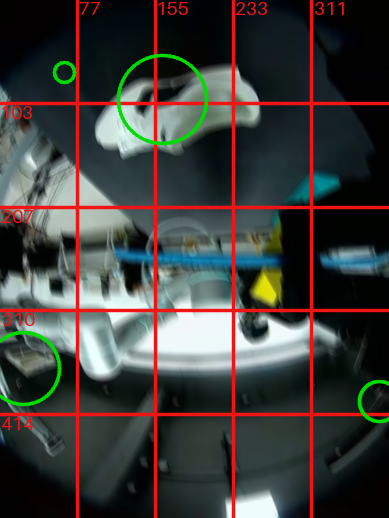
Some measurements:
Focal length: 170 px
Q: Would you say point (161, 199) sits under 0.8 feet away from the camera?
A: no
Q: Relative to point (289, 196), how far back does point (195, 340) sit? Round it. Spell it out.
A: eight feet
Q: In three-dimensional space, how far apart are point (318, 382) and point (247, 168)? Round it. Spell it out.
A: thirteen feet
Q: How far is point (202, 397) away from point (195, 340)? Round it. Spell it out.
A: four feet
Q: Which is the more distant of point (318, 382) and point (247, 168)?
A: point (318, 382)
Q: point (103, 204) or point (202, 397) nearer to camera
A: point (103, 204)
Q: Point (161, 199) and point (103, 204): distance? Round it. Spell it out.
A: six feet
